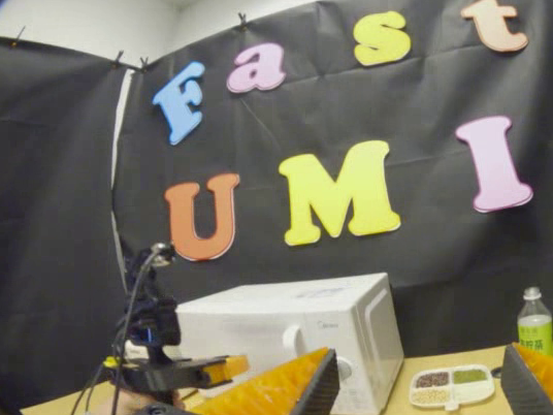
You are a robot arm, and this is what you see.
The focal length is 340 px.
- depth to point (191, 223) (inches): 45.2
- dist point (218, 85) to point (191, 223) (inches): 22.9
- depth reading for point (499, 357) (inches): 21.0
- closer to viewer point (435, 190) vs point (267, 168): point (435, 190)
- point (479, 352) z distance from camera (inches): 23.6
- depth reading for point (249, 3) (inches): 66.7
